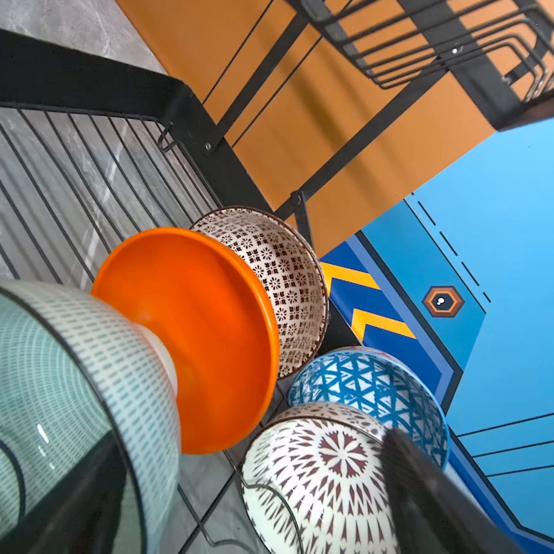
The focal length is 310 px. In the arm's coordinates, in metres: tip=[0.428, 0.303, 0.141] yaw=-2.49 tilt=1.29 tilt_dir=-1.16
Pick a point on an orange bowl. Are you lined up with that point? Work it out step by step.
Orange bowl: at (191, 334)
Going straight down, the gripper lands at: (104, 499)
Error right in the picture ≈ 0.013 m
Error up in the picture ≈ 0.077 m
Picture right, in the arm's axes = (cos(yaw), sin(yaw)) = (cos(-2.49), sin(-2.49)) = (-0.795, -0.606)
Picture up, in the arm's axes = (-sin(yaw), cos(yaw)) = (0.606, -0.795)
Move = error right * picture right + error up * picture up = 0.013 * (-0.795, -0.606) + 0.077 * (0.606, -0.795) = (0.036, -0.069) m
Target = tip + move = (0.428, 0.303) + (0.036, -0.069) = (0.464, 0.234) m
Length of the move = sqrt(0.036^2 + (-0.069)^2) = 0.078 m
Lined up (within 0.02 m)? 0.078 >= 0.02, so no
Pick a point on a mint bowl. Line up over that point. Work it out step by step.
Mint bowl: at (32, 383)
Going straight down, the gripper lands at: (104, 499)
Error right in the picture ≈ -0.056 m
Error up in the picture ≈ 0.027 m
Picture right, in the arm's axes = (cos(yaw), sin(yaw)) = (cos(-2.49), sin(-2.49)) = (-0.795, -0.606)
Picture up, in the arm's axes = (-sin(yaw), cos(yaw)) = (0.606, -0.795)
Move = error right * picture right + error up * picture up = -0.056 * (-0.795, -0.606) + 0.027 * (0.606, -0.795) = (0.061, 0.012) m
Target = tip + move = (0.428, 0.303) + (0.061, 0.012) = (0.489, 0.315) m
Length of the move = sqrt(0.061^2 + 0.012^2) = 0.062 m
Lined up before moving (within 0.02 m)? 0.062 >= 0.02, so no
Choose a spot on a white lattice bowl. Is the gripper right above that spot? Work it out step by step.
White lattice bowl: at (316, 469)
Going straight down, the gripper lands at: (104, 499)
Error right in the picture ≈ 0.134 m
Error up in the picture ≈ 0.024 m
Picture right, in the arm's axes = (cos(yaw), sin(yaw)) = (cos(-2.49), sin(-2.49)) = (-0.795, -0.606)
Picture up, in the arm's axes = (-sin(yaw), cos(yaw)) = (0.606, -0.795)
Move = error right * picture right + error up * picture up = 0.134 * (-0.795, -0.606) + 0.024 * (0.606, -0.795) = (-0.092, -0.100) m
Target = tip + move = (0.428, 0.303) + (-0.092, -0.100) = (0.336, 0.203) m
Length of the move = sqrt((-0.092)^2 + (-0.100)^2) = 0.136 m
Lined up (within 0.02 m)? 0.136 >= 0.02, so no
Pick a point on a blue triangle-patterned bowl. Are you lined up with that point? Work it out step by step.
Blue triangle-patterned bowl: at (365, 383)
Going straight down, the gripper lands at: (104, 499)
Error right in the picture ≈ 0.176 m
Error up in the picture ≈ 0.086 m
Picture right, in the arm's axes = (cos(yaw), sin(yaw)) = (cos(-2.49), sin(-2.49)) = (-0.795, -0.606)
Picture up, in the arm's axes = (-sin(yaw), cos(yaw)) = (0.606, -0.795)
Move = error right * picture right + error up * picture up = 0.176 * (-0.795, -0.606) + 0.086 * (0.606, -0.795) = (-0.088, -0.175) m
Target = tip + move = (0.428, 0.303) + (-0.088, -0.175) = (0.340, 0.128) m
Length of the move = sqrt((-0.088)^2 + (-0.175)^2) = 0.196 m
Lined up (within 0.02 m)? 0.196 >= 0.02, so no
